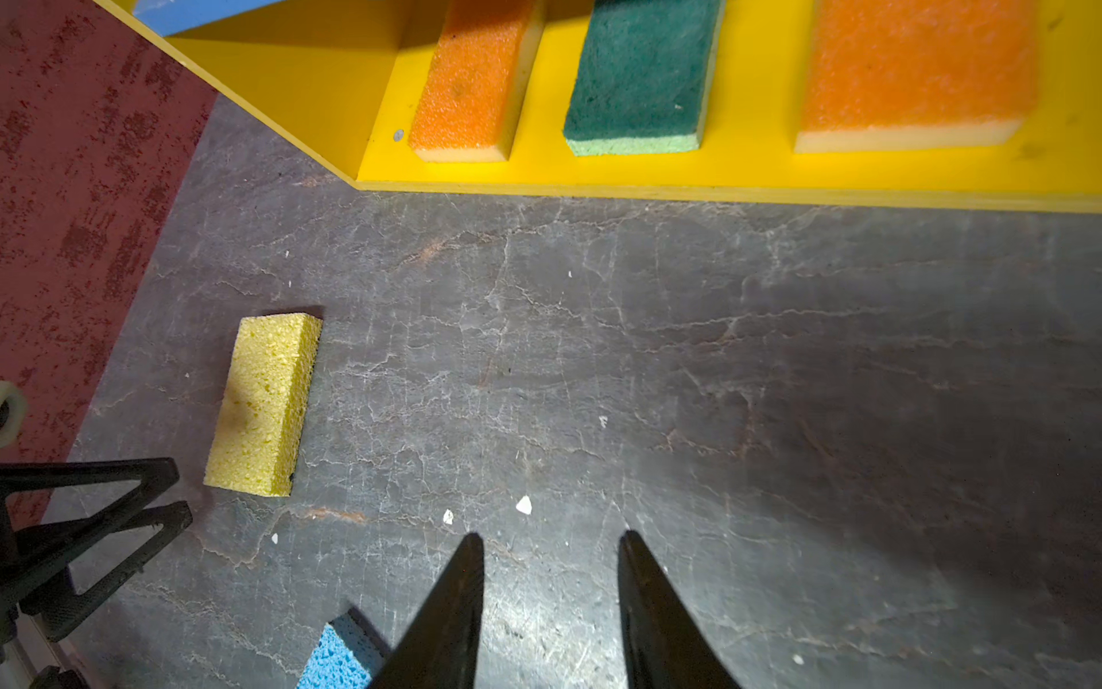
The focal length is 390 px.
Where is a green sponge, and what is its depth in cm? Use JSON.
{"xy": [648, 53], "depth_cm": 19.8}
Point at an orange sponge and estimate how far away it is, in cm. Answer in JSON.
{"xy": [468, 108], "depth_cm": 24.0}
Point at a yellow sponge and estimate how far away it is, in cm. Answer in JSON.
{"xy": [254, 451], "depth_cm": 27.0}
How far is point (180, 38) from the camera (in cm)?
19.9
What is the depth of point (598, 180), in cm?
21.7
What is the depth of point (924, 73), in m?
0.149
